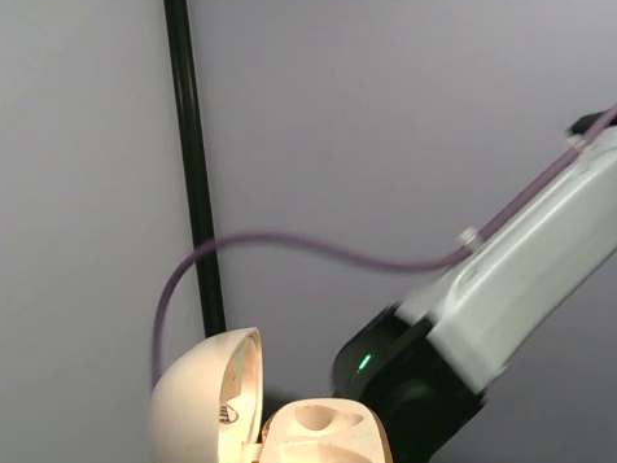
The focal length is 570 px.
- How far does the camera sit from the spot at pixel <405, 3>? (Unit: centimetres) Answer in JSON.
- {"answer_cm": 76.8}
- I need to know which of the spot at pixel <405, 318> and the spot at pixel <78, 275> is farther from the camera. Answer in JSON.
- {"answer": "spot at pixel <78, 275>"}
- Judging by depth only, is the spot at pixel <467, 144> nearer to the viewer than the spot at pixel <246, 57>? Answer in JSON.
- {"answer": true}
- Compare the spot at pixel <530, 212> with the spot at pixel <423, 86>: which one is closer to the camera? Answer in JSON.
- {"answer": "spot at pixel <530, 212>"}
